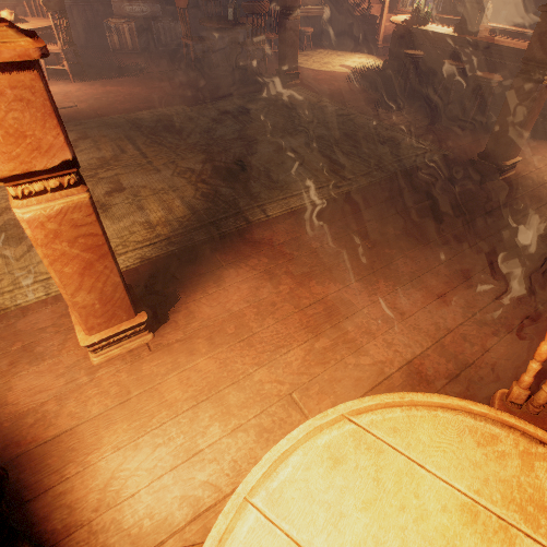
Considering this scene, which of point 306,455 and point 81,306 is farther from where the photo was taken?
point 81,306

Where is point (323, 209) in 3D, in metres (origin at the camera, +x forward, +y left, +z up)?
(3.52, -0.52, 0.66)

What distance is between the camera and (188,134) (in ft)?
15.6

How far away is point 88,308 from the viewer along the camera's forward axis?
2.00 m

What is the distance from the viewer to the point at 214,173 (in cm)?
396

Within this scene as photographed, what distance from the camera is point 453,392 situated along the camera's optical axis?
205 cm

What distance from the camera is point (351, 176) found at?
156 inches

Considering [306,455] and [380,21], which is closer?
[306,455]

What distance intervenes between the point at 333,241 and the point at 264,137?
7.75 feet

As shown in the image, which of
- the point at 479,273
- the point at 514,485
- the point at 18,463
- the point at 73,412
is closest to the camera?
the point at 514,485

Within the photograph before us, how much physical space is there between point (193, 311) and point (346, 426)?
1634 millimetres

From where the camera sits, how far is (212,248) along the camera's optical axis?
3.05 metres

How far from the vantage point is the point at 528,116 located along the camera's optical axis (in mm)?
3565

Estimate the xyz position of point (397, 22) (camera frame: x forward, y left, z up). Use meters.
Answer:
(6.66, -2.46, 4.94)

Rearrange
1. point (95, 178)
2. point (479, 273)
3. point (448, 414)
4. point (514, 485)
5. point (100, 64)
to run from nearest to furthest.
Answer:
point (514, 485)
point (448, 414)
point (479, 273)
point (95, 178)
point (100, 64)

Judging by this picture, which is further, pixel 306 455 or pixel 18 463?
pixel 18 463

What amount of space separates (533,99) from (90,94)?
6.48 m

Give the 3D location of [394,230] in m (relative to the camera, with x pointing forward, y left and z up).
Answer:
(3.25, -1.16, 0.41)

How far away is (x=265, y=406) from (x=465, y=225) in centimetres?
264

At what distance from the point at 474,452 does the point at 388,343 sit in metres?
1.28

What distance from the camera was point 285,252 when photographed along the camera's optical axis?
118 inches

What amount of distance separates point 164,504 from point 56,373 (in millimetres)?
1049

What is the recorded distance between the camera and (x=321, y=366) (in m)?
2.19
